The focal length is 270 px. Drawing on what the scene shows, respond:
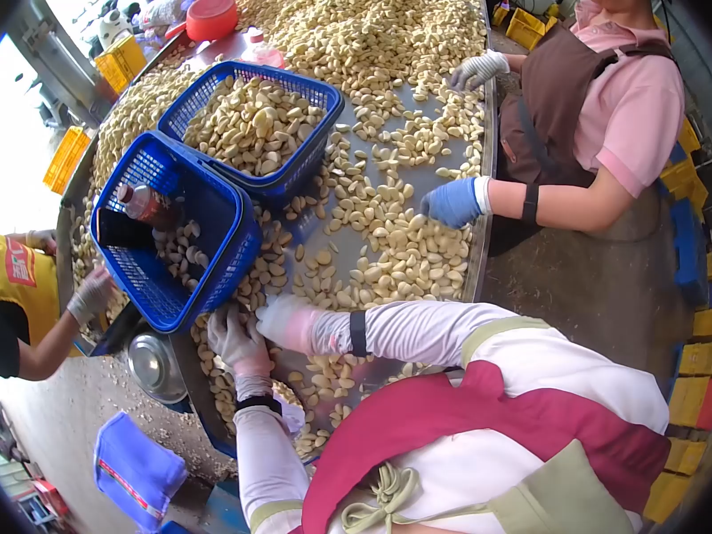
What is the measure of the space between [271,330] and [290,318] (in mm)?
40

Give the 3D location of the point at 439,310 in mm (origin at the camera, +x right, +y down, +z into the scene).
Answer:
(108, 57, 341)

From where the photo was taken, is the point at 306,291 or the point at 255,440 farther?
the point at 306,291

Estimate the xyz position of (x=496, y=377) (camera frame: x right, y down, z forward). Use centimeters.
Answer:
(14.0, 11.0, 22.9)

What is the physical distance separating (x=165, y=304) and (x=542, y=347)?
1.674 feet

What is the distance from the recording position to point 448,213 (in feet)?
1.468

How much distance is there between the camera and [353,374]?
1.572ft

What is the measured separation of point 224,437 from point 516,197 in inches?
27.29

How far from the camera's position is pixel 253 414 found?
361mm

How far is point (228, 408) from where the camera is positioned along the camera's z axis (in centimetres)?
46.3

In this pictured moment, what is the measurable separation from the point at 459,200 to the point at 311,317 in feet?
1.009

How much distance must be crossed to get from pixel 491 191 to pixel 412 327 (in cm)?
25.4

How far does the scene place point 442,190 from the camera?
17.98 inches

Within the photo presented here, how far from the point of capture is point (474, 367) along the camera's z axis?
263 millimetres

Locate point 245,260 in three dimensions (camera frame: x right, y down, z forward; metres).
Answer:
(-0.176, -0.010, 0.411)

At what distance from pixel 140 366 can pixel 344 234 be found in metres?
0.525

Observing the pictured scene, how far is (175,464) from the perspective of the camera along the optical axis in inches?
35.38

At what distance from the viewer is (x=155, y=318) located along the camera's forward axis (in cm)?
30.7

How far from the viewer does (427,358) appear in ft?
1.118
